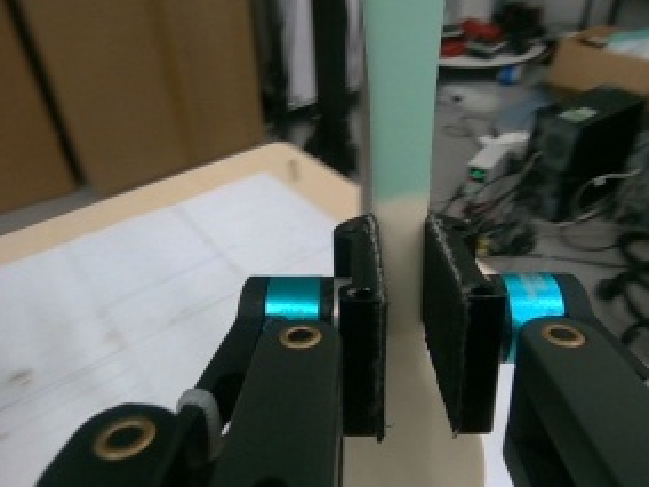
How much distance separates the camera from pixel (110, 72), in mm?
1736 millimetres.
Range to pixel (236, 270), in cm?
51.6 centimetres.
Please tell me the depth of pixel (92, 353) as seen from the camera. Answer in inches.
17.3 inches.
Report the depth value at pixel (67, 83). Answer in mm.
1674 millimetres.
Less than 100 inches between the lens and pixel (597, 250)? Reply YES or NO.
YES.
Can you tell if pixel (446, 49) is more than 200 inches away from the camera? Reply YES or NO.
NO.
